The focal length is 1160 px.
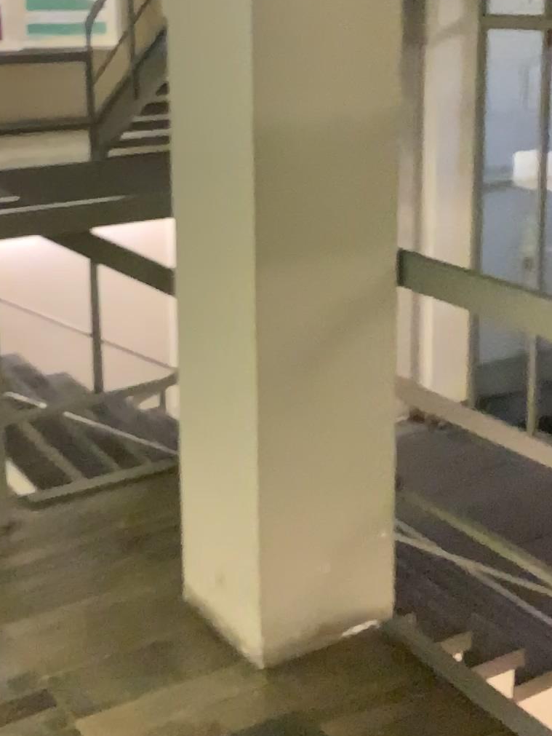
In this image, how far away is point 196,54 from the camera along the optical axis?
8.05 ft

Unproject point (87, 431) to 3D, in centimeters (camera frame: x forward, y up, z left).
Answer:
(394, -21, 63)

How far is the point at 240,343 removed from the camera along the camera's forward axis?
2.51m

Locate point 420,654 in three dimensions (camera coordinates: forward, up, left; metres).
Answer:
(2.70, -0.63, -0.32)

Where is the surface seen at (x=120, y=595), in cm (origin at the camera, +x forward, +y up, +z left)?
(296, -56, 39)

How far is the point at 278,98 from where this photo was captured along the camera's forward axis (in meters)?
2.30

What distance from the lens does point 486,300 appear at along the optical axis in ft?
7.86

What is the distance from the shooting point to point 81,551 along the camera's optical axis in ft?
10.4

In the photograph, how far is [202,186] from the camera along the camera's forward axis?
2.53 metres

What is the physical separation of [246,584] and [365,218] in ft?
2.86

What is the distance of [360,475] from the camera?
8.87 ft

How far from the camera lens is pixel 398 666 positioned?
8.75ft

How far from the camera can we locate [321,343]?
254cm
